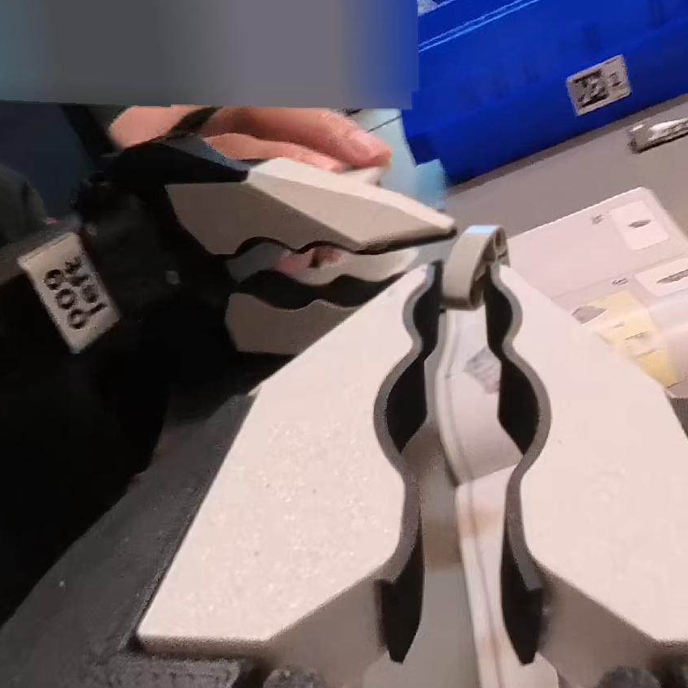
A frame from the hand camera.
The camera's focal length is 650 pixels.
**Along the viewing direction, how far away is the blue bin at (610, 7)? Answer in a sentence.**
I'd estimate 0.411 m.

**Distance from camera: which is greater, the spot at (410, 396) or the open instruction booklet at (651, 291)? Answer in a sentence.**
The open instruction booklet at (651, 291) is the farther one.

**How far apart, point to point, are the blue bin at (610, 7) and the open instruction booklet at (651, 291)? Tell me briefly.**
Estimated: 0.265 m.

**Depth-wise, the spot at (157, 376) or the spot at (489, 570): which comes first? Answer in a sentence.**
Pretty sure it's the spot at (489, 570).

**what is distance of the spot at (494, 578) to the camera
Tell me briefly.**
Around 0.203 m.

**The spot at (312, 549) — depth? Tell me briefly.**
Maybe 0.074 m.

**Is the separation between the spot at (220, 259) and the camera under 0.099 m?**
nope

